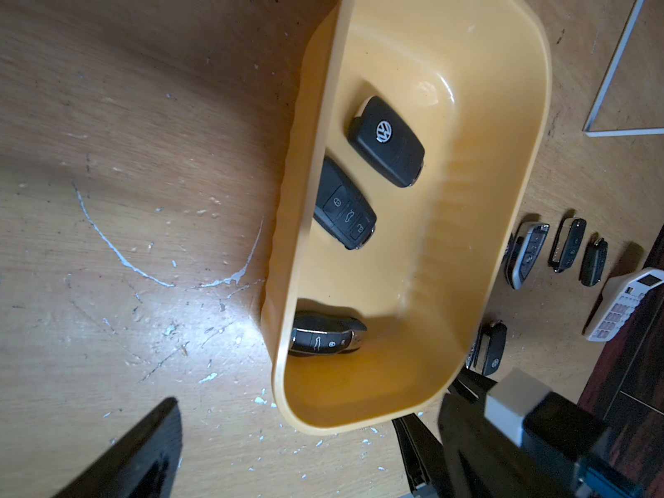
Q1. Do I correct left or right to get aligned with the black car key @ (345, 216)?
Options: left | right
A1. right

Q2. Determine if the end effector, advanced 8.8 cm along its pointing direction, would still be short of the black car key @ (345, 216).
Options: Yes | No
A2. Yes

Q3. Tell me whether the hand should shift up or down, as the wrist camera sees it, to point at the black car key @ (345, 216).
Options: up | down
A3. up

